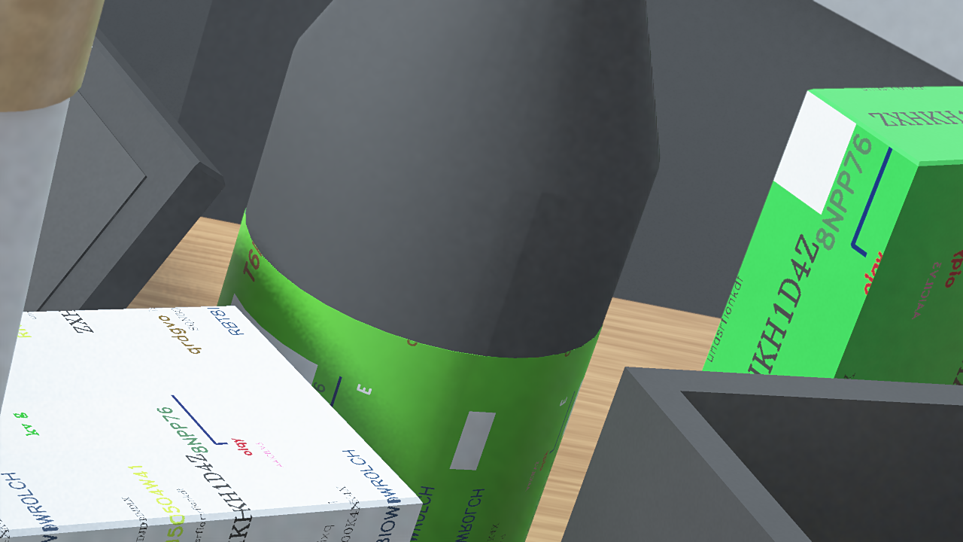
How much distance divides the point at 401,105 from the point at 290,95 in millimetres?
30

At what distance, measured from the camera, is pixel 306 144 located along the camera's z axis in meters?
0.563

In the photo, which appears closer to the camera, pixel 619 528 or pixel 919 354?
pixel 619 528

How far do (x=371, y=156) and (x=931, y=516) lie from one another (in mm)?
131

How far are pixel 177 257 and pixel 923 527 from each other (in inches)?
15.32

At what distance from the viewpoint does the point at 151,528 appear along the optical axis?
448 millimetres

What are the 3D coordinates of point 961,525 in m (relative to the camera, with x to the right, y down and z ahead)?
(0.095, 0.050, 0.579)

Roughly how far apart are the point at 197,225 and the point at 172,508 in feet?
1.614

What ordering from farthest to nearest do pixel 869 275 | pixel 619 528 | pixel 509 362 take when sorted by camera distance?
1. pixel 869 275
2. pixel 509 362
3. pixel 619 528

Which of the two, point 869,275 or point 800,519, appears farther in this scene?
point 869,275

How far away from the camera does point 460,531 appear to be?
58.6 centimetres

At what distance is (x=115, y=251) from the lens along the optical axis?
0.522 m

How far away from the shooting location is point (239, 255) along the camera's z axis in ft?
1.924

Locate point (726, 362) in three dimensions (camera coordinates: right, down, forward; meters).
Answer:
(0.059, 0.022, 0.711)

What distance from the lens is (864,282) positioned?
2.220 feet

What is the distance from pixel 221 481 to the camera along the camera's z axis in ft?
1.524

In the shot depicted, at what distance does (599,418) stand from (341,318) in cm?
34.7

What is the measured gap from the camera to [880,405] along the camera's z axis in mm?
553

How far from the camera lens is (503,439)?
1.899 ft

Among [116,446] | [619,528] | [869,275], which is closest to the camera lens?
[116,446]

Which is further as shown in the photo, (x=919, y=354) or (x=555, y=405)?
(x=919, y=354)

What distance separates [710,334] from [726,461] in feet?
1.563

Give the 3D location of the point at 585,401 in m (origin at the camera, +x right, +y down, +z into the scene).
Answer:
(0.032, 0.040, 0.911)
